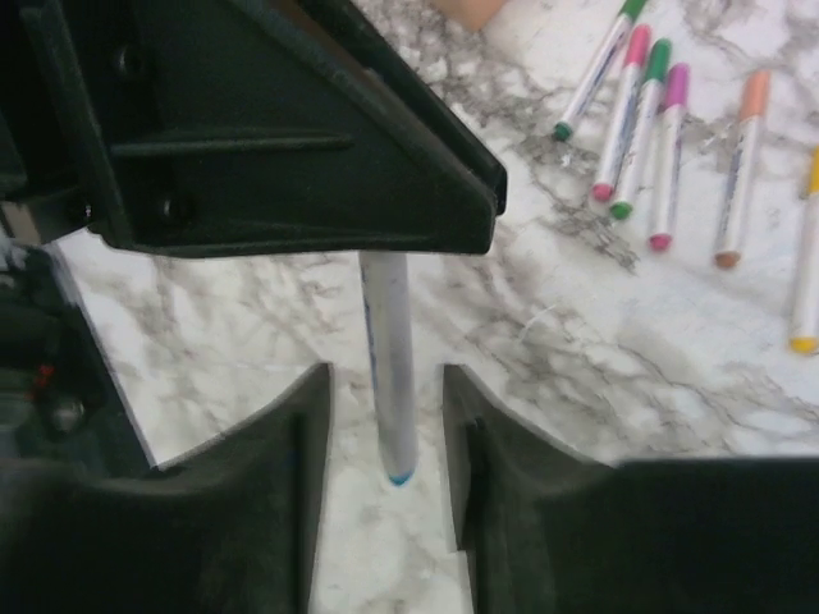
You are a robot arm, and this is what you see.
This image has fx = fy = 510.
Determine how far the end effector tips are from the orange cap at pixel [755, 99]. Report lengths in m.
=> approximately 0.301 m
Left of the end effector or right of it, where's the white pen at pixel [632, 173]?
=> right
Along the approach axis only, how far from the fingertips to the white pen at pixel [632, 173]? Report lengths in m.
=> approximately 0.186 m
